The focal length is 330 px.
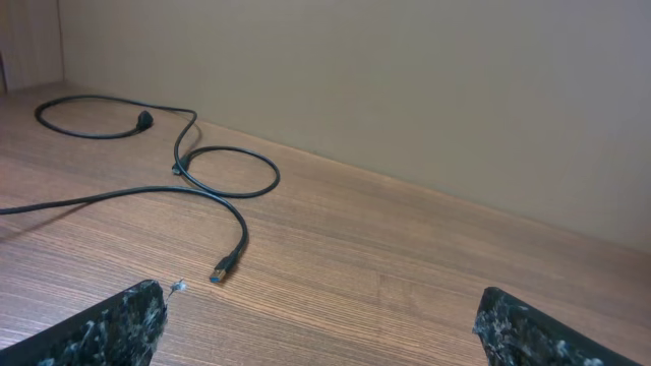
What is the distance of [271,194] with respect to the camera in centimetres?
47.6

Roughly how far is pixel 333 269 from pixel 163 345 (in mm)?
183

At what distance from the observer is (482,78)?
1.786 ft

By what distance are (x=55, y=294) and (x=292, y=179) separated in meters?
0.33

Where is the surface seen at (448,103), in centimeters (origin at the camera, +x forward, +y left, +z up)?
(57.0, -21.1, 14.0)

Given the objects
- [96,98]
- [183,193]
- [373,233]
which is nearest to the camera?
[183,193]

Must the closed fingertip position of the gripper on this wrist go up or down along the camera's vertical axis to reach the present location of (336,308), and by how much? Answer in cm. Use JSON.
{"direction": "down", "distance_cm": 9.0}

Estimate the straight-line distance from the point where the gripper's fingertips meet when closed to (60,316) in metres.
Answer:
0.26

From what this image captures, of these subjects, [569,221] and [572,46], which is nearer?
[572,46]

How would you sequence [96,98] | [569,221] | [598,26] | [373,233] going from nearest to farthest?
[373,233]
[598,26]
[96,98]
[569,221]

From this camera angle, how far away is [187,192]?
426 millimetres

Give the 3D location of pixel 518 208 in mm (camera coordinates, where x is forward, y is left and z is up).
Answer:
(643, -377, -48)

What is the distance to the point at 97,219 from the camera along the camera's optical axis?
1.132ft

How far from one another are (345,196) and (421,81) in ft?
0.78

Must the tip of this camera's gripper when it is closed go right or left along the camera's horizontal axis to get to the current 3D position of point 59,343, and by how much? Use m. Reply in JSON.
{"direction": "left", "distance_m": 0.047}

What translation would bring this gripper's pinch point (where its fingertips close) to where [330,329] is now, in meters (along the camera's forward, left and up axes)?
(0.208, -0.005, -0.101)

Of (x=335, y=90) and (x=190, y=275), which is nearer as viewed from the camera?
(x=190, y=275)

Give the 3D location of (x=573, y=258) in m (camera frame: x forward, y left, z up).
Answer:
(0.553, -0.418, -0.126)

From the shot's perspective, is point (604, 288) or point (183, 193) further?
point (604, 288)

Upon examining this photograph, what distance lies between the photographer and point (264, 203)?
0.45 metres

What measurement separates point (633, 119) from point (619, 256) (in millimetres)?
253

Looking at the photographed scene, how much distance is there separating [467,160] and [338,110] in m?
0.26

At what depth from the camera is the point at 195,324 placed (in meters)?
0.27

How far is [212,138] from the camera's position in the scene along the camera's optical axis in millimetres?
580

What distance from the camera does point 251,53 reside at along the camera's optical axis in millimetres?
574

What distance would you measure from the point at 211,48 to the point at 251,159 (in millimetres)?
213

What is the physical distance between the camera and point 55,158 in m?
0.41
